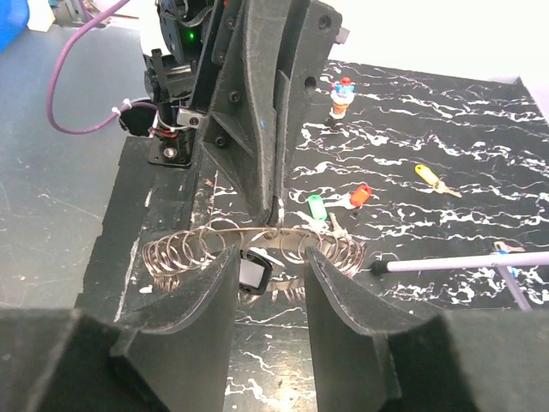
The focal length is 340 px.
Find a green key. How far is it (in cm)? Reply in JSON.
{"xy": [319, 214], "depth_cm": 52.7}
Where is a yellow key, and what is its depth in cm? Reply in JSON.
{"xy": [425, 173], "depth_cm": 60.4}
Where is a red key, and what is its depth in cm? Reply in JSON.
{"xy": [363, 193], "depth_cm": 55.9}
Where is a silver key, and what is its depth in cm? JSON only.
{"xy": [439, 186], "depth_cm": 59.5}
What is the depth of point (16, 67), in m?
0.61
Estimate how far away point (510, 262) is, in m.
0.36
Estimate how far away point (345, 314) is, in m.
0.08
